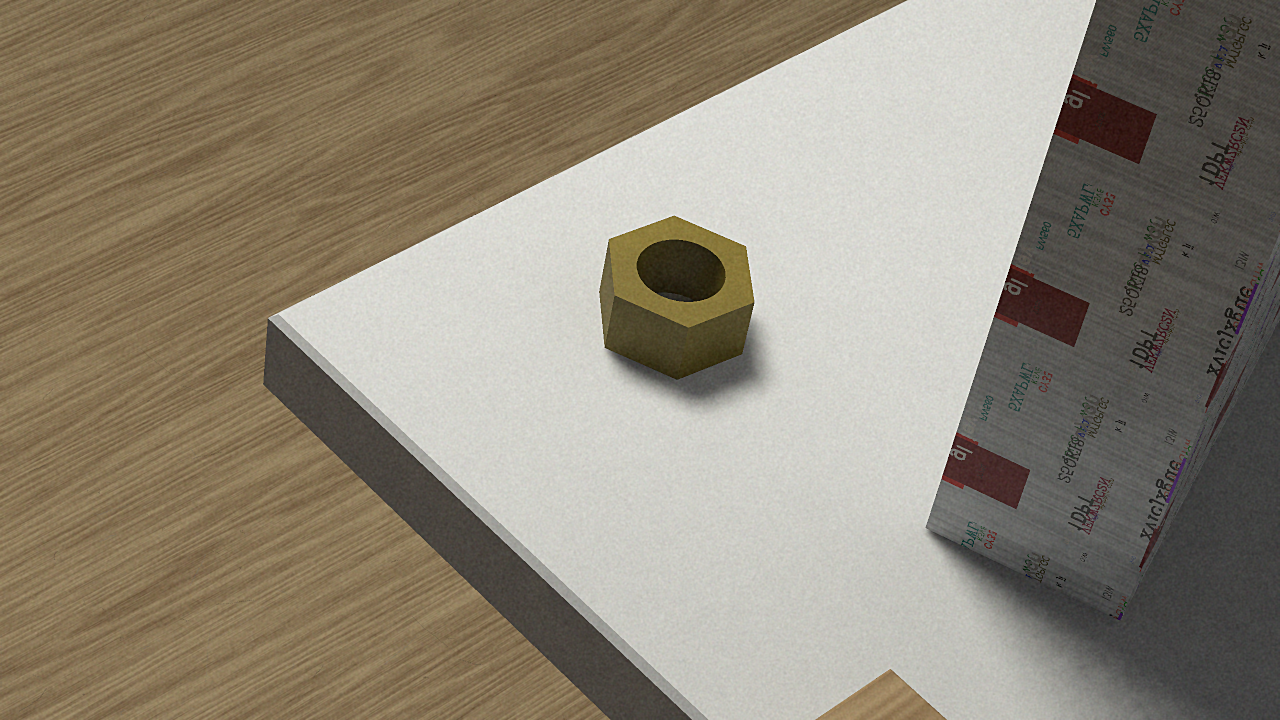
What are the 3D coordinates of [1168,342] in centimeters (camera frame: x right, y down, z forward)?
(12.5, -0.4, 66.5)

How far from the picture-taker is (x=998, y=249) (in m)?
0.825

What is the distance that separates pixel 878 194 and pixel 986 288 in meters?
0.047

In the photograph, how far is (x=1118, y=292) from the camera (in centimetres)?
66.3

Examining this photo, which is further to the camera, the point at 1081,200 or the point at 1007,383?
the point at 1007,383

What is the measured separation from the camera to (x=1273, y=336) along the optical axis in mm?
815

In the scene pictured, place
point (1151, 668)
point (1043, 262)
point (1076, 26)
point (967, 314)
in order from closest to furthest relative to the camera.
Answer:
point (1043, 262)
point (1151, 668)
point (967, 314)
point (1076, 26)

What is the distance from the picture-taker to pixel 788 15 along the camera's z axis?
78.86 inches

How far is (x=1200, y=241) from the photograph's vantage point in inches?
25.33

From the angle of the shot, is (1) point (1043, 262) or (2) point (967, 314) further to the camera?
(2) point (967, 314)

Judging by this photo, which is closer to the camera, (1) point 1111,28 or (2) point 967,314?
(1) point 1111,28

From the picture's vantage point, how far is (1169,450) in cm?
68.5

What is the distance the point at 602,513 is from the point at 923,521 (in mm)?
86

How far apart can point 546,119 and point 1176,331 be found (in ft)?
4.088

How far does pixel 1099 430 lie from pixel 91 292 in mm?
1112

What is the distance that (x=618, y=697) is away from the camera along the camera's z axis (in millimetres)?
710

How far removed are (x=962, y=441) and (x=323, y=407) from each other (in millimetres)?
174

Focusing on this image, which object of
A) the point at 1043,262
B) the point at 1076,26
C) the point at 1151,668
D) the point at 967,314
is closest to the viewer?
the point at 1043,262

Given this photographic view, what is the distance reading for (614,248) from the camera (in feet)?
2.529

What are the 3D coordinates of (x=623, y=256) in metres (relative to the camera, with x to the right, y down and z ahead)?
(-0.005, -0.028, 0.769)

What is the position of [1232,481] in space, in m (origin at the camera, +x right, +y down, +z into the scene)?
(0.162, 0.033, 0.771)

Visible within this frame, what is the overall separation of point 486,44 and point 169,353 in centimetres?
37.2

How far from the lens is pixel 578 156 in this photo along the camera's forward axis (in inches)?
73.32
